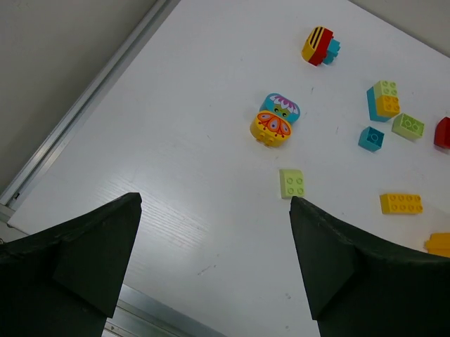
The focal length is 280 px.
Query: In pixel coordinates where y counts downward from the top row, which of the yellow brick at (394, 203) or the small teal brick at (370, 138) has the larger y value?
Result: the yellow brick
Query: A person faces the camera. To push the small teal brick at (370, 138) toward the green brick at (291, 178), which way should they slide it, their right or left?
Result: right
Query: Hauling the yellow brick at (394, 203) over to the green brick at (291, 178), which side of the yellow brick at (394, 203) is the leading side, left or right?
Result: left
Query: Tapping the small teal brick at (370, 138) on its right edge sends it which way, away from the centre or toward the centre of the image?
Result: toward the centre
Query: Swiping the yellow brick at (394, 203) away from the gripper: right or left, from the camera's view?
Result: right
